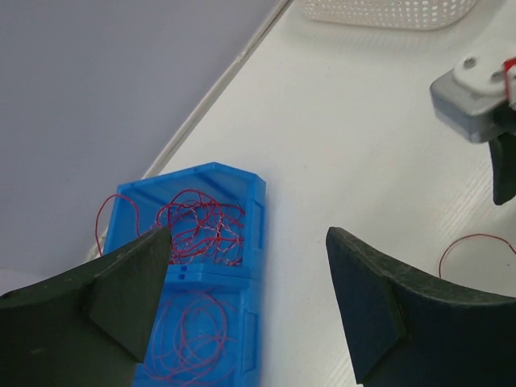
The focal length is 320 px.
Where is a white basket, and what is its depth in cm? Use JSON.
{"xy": [404, 14], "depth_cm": 44.5}
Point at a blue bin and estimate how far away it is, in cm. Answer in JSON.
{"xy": [231, 185], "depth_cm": 48.2}
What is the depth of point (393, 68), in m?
0.483
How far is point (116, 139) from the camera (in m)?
0.618
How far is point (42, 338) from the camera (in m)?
0.061
